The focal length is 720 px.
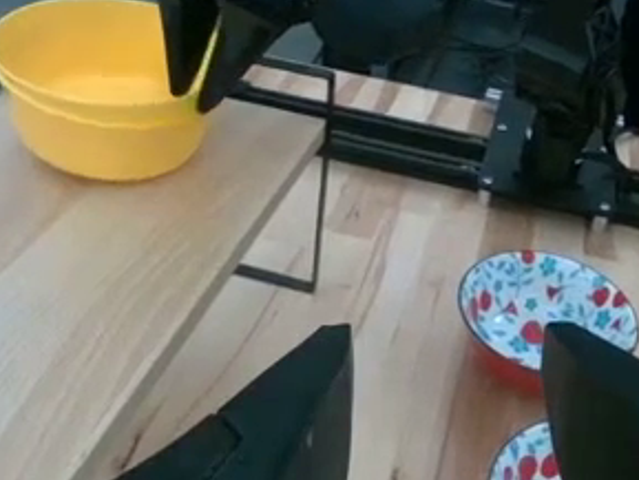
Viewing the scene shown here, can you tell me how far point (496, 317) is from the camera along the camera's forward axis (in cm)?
51.0

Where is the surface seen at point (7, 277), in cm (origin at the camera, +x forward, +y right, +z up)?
(33.1, -13.7, -1.7)

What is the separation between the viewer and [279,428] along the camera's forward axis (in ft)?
0.235

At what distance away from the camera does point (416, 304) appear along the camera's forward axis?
546mm

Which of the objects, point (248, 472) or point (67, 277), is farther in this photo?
point (67, 277)

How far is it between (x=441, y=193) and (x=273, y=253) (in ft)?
0.595

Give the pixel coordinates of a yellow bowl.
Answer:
[100, 96]

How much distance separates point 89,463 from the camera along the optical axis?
26.2 centimetres

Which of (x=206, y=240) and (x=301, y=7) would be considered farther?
(x=206, y=240)

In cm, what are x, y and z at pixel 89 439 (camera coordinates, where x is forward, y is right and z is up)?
(26.6, -8.2, -7.1)

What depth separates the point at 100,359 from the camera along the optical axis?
0.969 feet

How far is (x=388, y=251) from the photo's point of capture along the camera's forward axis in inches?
23.40

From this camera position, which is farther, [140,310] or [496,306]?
[496,306]

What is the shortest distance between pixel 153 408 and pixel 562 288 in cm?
29.3

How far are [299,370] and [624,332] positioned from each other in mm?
427

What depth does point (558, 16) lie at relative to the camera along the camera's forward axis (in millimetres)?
539

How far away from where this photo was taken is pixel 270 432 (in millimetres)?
71

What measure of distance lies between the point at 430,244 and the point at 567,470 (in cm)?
51.6
